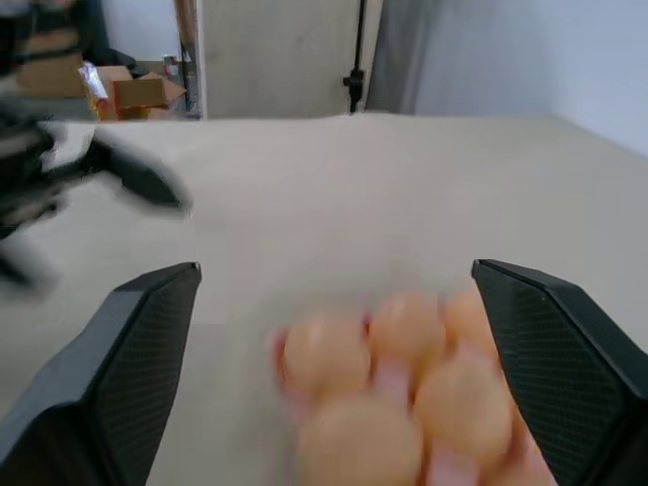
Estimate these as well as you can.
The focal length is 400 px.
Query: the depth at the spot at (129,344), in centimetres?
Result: Depth: 6.4 cm.
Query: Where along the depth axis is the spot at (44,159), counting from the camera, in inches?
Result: That's 8.0 in.
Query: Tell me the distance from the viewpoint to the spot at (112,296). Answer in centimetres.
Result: About 7.5 cm from the camera.
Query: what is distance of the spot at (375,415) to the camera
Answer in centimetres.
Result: The depth is 16.1 cm.
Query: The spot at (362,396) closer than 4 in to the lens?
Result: no
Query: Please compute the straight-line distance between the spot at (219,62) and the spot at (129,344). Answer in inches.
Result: ~39.9 in
